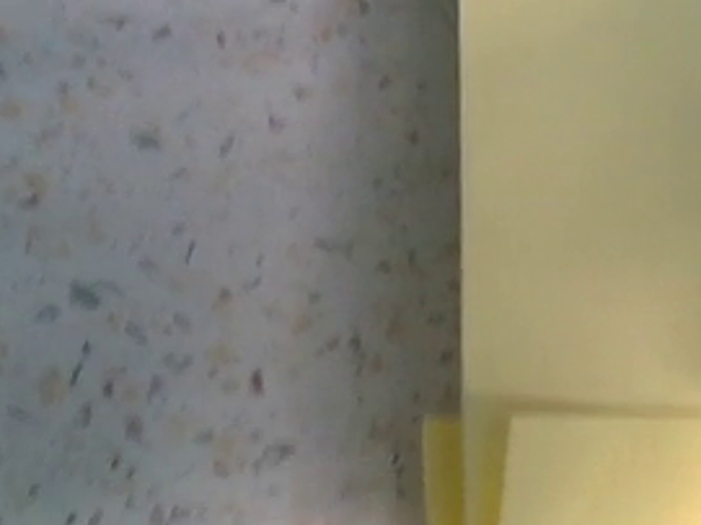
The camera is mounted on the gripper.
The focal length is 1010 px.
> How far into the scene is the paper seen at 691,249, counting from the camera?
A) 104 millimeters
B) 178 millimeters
B
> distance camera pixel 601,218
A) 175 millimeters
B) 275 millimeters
A
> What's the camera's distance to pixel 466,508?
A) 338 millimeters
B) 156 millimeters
B
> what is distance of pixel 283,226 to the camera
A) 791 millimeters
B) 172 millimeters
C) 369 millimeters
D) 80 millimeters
B
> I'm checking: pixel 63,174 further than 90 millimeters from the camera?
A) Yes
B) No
A
